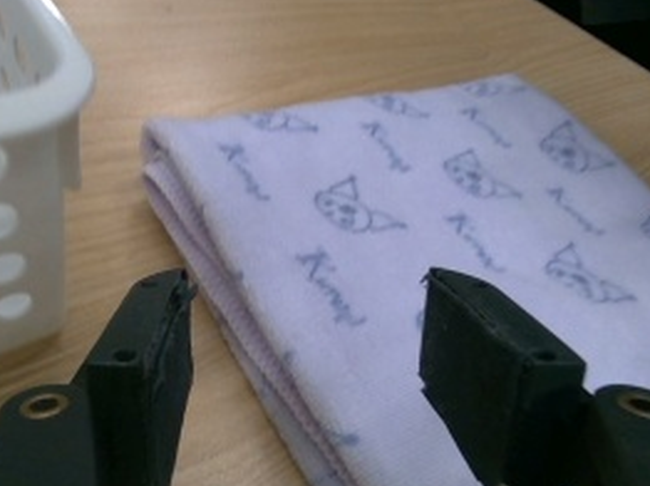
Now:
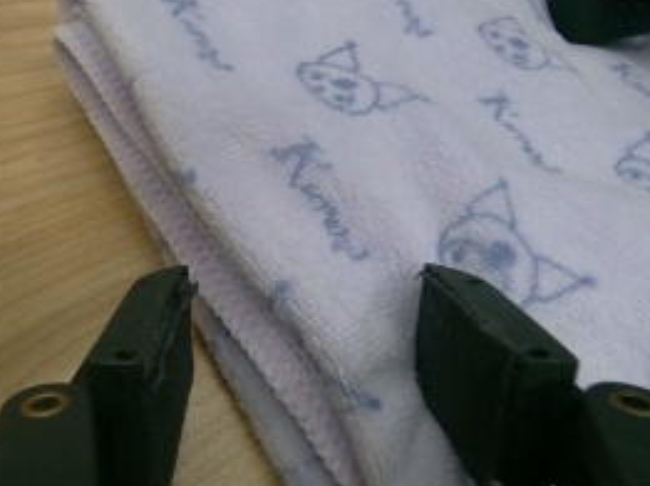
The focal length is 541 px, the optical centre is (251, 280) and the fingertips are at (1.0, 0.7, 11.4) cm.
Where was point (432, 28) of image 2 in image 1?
[410, 165]
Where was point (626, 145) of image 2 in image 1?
[553, 251]
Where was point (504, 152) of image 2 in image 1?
[463, 257]
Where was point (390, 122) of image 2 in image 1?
[380, 237]
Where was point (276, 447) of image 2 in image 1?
[307, 465]
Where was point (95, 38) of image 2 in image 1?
[173, 175]
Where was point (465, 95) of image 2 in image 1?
[435, 215]
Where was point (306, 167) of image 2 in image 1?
[319, 268]
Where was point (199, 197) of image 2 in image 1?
[245, 290]
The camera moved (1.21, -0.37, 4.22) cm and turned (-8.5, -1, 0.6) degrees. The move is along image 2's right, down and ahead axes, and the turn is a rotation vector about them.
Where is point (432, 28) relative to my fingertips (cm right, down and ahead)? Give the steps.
Match in image 1: (410, 165)
Lens distortion: small
Corrected for the turn = (410, 165) rotated by (8.5, 1, -0.6) degrees = (426, 75)
Parallax in y = 75 - 28 = 47 px
Pixels from centre = 75 - 280 = -205 px
Depth = (focal length * move down - pixels from centre * move ahead) / parallax = (541 * (-0.37) - (-205) * 4.22) / 47 = (-200.17 - (-865.1)) / 47 = 664.93 / 47 = 14.1 cm
Right of the camera = (x - centre x) * depth / focal length = (432 - 251) * 14.1 / 541 = 4.7 cm
Down from the camera = (y - centre y) * depth / focal length = (28 - 280) * 14.1 / 541 = -6.6 cm
From the fingertips = (right, down, depth) - fingertips = (4.7, -6.6, 14.1) - (1.0, 0.7, 11.4) = (3.7, -7.3, 2.7) cm
Between the fingers? no
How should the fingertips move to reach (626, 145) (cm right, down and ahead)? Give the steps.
Match in image 1: (553, 251)
Lens distortion: small
Corrected for the turn = (553, 251) rotated by (8.5, 1, -0.6) degrees = (571, 165)
Parallax in x = 571 - 626 = -55 px
Pixels from centre = 571 - 251 = 320 px
Depth = (focal length * move right - pixels from centre * move ahead) / parallax = (541 * 1.21 - 320 * 4.22) / (-55) = (654.61 - 1350.4) / (-55) = -695.79 / (-55) = 12.7 cm
Right of the camera: about 9.0 cm
Down from the camera: about -3.2 cm
From the fingertips = (right, down, depth) - fingertips = (9.0, -3.2, 12.7) - (1.0, 0.7, 11.4) = (8.0, -3.9, 1.3) cm
Between the fingers? no
